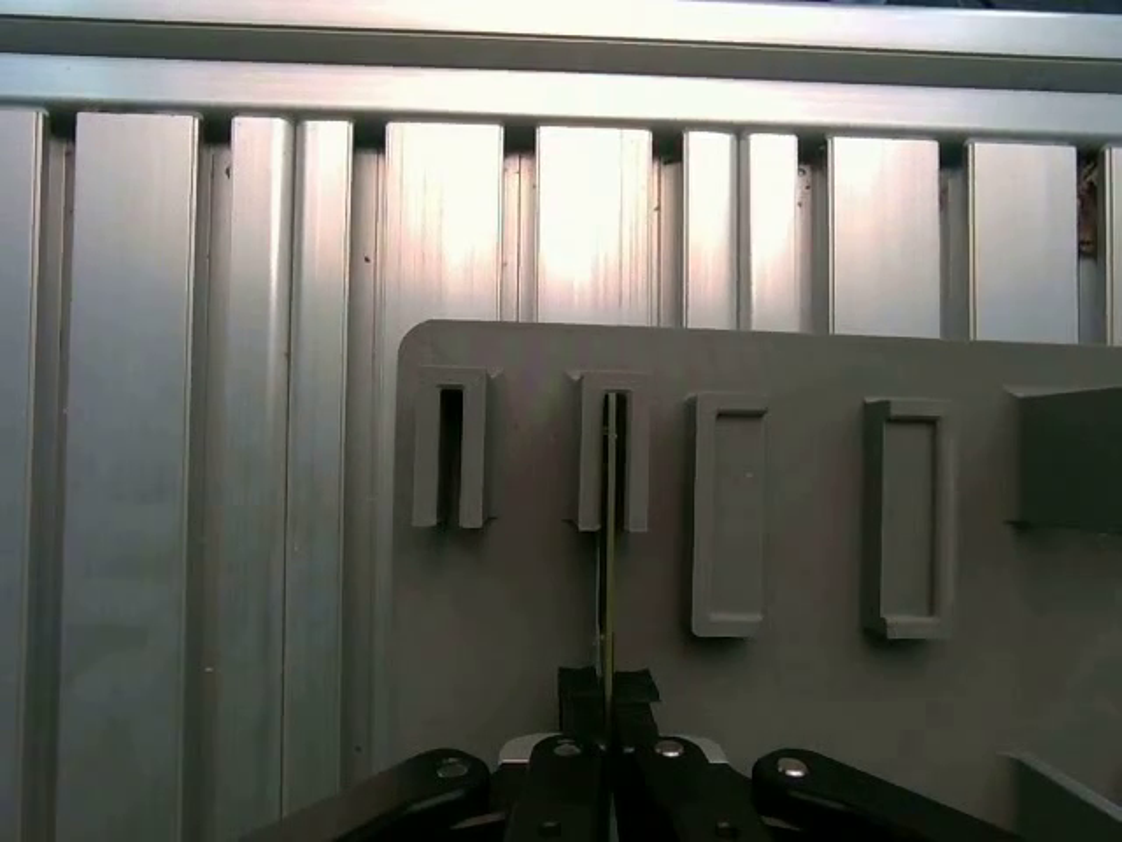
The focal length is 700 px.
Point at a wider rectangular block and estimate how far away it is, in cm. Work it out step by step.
Position in the image: (726, 518)
Edge pixels: (726, 638), (730, 394)
Apparent size = sqrt((730 - 726)**2 + (638 - 394)**2) = 244 px
Actual size ~ 5.8 cm
Depth = focal length * actual size / apparent size = 700 * 5.8 / 244 = 16.6 cm
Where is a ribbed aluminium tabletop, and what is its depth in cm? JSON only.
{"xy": [174, 441], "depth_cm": 17.8}
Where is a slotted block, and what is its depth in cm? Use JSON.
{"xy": [586, 462], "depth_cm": 15.4}
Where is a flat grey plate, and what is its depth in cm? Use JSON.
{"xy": [507, 702], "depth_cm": 17.2}
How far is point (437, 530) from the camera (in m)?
0.173
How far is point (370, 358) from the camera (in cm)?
18.2
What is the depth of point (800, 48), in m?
0.188
